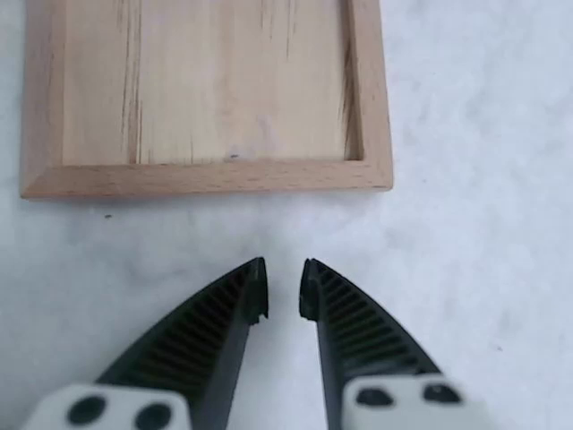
Tell me how far into the scene point [201, 239] sits, measured from the camera. (Unit: cm) Just the number. 13.1
Tell me how far into the scene point [106, 156] sits, measured from the camera. (Unit: cm) Just the number. 12.8
Tell me how far into the scene point [37, 290] sits, measured from the camera. (Unit: cm) Just the number. 12.9
Tell me how far into the scene point [370, 20] sits, measured from the camera. (Unit: cm) Just the number. 13.1
